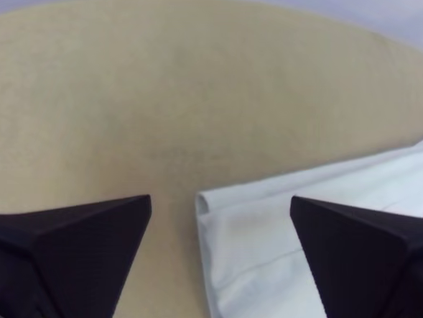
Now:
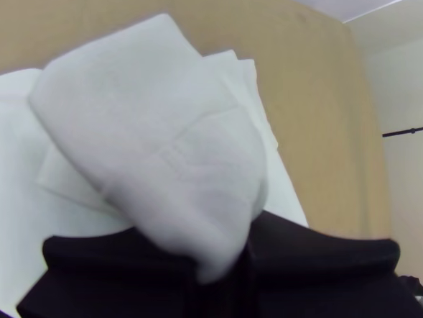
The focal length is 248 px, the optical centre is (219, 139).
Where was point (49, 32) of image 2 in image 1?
[361, 88]
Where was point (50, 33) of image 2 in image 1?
[362, 89]
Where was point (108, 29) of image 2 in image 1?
[387, 90]
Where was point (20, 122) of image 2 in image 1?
[367, 160]
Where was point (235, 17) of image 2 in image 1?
out of view
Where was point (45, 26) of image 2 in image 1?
[358, 82]
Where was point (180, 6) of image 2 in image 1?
[406, 73]
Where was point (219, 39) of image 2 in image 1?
out of view
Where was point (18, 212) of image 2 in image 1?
hidden
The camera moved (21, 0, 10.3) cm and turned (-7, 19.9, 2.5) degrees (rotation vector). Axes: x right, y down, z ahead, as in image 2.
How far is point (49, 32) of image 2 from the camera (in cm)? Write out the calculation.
In image 1: (361, 88)
Lens distortion: too large to triangulate
Estimated depth: about 16.1 cm
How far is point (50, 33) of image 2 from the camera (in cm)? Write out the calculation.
In image 1: (362, 89)
Lens distortion: too large to triangulate
Estimated depth: about 16.2 cm
